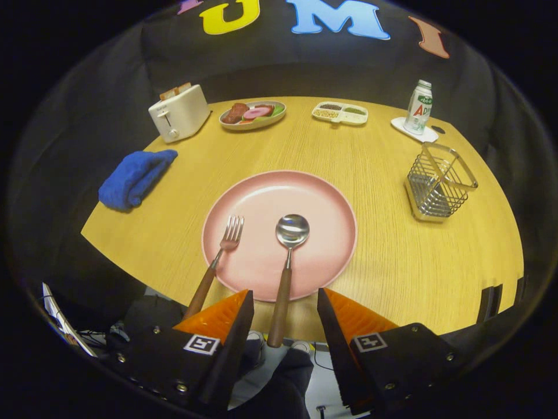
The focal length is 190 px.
If you measured straight from the fork seen at (224,245) to the bottle seen at (418,107) with a ruler, what would you get? Reply in plain English.
The straight-line distance between the fork seen at (224,245) and the bottle seen at (418,107) is 58.4 cm.
If you measured straight from the pink plate seen at (317,197) to the blue cloth seen at (136,177) with a ruler, what would you get? Reply in plain English.
The straight-line distance between the pink plate seen at (317,197) and the blue cloth seen at (136,177) is 38.1 cm.
If you measured straight from the white toaster seen at (179,112) to the spoon seen at (289,239) with a ruler, what would you get? Reply in plain English.
The straight-line distance between the white toaster seen at (179,112) and the spoon seen at (289,239) is 48.4 cm.
If you measured straight from pixel (312,249) to the divided tray seen at (340,112) with a ruler, what would you get? Reply in plain English.
The straight-line distance between pixel (312,249) and the divided tray seen at (340,112) is 46.2 cm.
